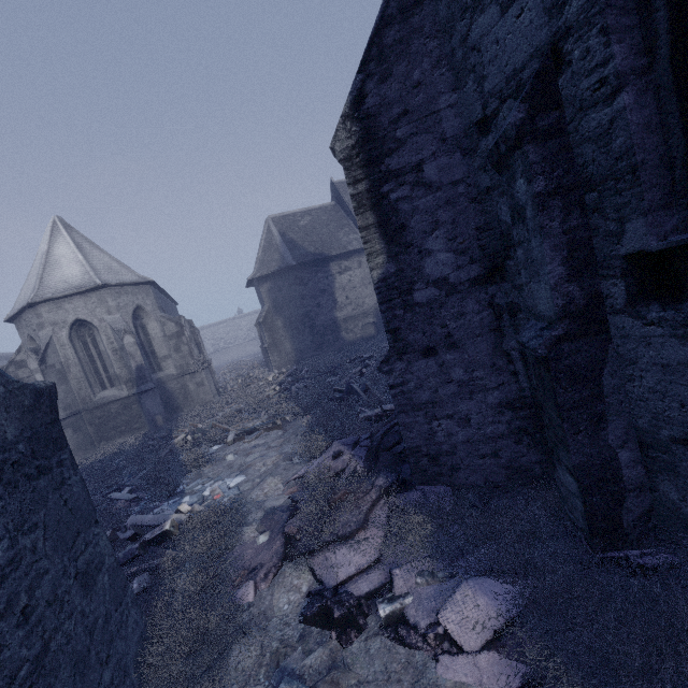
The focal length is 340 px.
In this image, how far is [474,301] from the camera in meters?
4.02

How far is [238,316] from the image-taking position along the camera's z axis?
78500 millimetres

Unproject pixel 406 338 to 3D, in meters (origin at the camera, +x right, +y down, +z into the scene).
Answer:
(0.79, -0.07, 4.33)

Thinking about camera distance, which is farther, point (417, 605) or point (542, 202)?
point (417, 605)

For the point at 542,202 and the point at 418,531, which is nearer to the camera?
the point at 542,202

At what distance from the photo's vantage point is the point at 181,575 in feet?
15.4

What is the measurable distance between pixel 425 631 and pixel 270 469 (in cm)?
550

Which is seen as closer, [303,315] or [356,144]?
[356,144]

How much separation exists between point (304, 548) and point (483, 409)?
9.60 ft

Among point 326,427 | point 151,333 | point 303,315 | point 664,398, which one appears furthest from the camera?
point 303,315

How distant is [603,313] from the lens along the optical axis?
2945 millimetres

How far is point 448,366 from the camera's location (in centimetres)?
426

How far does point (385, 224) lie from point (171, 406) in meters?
17.4

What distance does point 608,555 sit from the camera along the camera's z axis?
3.19 meters

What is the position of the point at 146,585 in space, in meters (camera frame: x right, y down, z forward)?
(-2.53, 3.09, 4.41)

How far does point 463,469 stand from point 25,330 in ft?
66.7

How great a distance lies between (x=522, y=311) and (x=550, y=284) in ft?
2.68

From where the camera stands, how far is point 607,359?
2988mm

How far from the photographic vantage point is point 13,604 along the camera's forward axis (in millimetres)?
2402

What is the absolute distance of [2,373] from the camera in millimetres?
3121

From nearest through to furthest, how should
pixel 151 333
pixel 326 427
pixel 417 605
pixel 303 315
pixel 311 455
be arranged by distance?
pixel 417 605 → pixel 311 455 → pixel 326 427 → pixel 151 333 → pixel 303 315

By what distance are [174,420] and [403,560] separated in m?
15.6

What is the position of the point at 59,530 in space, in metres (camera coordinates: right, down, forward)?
(-2.54, 1.67, 3.08)
